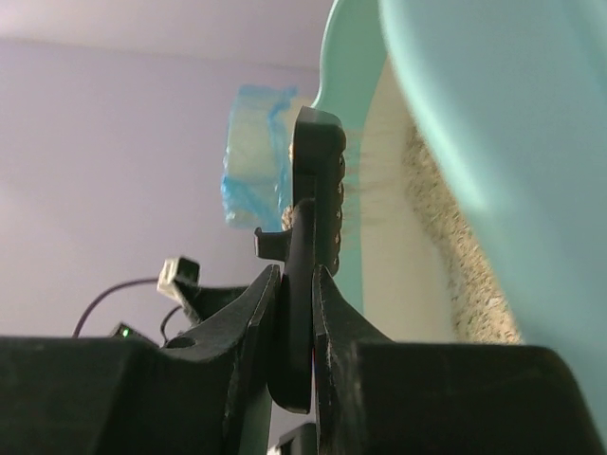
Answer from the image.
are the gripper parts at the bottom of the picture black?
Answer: yes, they're black
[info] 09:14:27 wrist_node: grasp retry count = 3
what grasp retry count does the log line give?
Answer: 3 retries
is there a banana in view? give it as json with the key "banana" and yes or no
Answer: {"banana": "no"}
Distance from the teal litter box at (492, 122) to the blue-bagged bin at (251, 165)? Reply in plain English.
Answer: It comes to 44.4 cm.
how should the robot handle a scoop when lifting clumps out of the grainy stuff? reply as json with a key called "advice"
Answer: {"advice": "hold the handle firmly, keep it level and lift slowly so nothing spills"}
